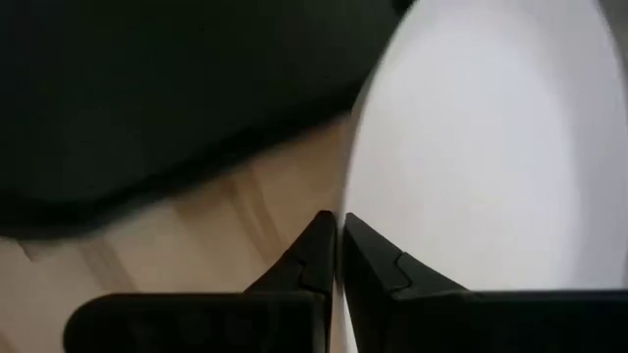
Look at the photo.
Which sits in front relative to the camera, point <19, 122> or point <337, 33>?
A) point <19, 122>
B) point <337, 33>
A
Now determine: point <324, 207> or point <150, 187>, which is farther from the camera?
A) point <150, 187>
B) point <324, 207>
B
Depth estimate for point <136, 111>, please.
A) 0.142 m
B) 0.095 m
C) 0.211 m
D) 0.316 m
C
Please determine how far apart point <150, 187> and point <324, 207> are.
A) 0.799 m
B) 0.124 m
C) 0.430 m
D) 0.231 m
B
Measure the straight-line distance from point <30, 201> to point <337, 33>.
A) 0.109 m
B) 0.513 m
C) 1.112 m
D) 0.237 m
D
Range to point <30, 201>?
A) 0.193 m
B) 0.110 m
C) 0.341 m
A
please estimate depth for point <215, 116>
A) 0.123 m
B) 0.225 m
B
